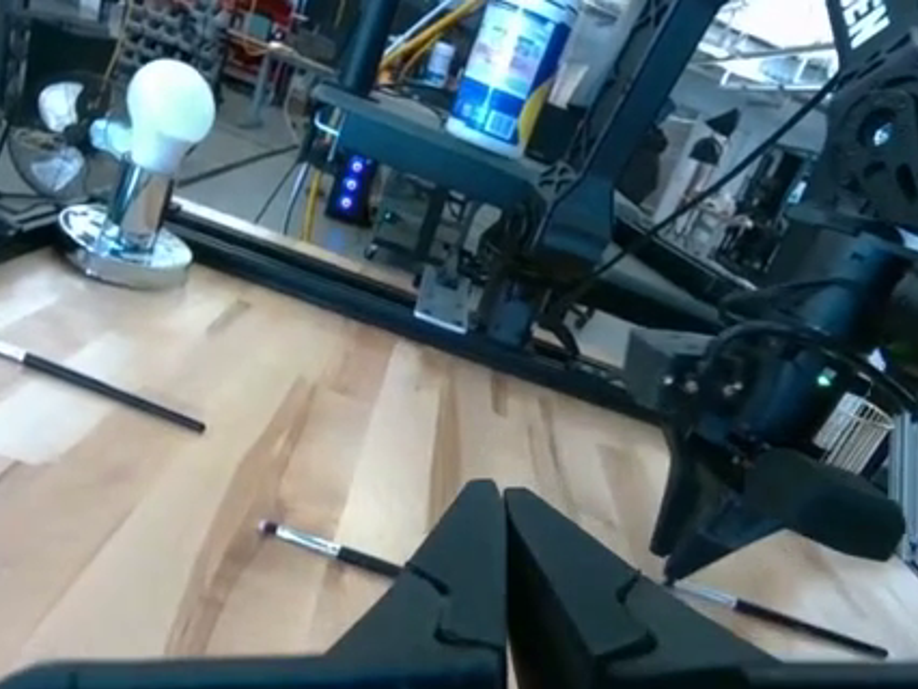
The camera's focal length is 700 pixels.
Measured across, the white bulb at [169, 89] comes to 2 in.
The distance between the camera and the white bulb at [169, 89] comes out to 19 in.
